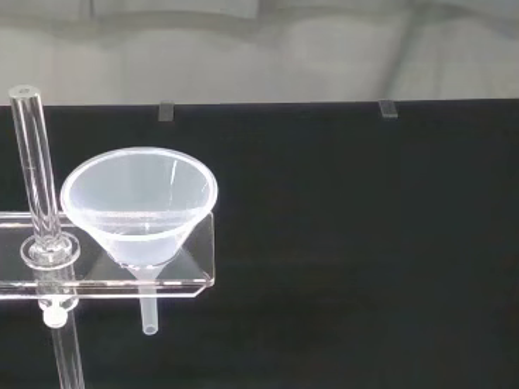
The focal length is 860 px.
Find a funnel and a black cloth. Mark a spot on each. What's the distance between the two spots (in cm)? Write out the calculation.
Funnel: at (137, 199), depth ≈ 52.8 cm
Black cloth: at (432, 323), depth ≈ 74.9 cm
Gap across the image ≈ 24.8 cm
Depth gap = 74.9 − 52.8 = 22.1 cm
Straight-line distance = √(gap across the image² + depth gap²) = √(24.8² + 22.1²) = 33.2 cm
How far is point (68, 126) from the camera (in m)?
1.014
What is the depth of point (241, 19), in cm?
125.7
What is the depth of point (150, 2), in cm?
123.5
